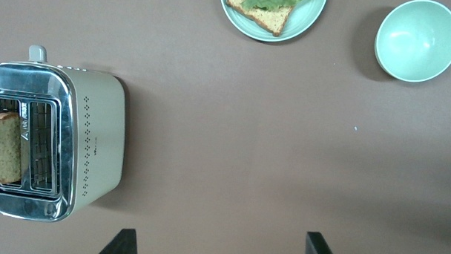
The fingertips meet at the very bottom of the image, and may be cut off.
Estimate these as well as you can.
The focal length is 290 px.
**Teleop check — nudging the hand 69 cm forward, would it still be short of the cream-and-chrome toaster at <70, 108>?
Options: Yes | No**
No

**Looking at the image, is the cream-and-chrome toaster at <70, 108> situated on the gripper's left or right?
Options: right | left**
left

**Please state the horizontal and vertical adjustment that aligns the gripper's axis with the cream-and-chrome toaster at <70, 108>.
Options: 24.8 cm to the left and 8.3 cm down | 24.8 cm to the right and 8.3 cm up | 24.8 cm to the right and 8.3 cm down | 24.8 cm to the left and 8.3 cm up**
24.8 cm to the left and 8.3 cm up

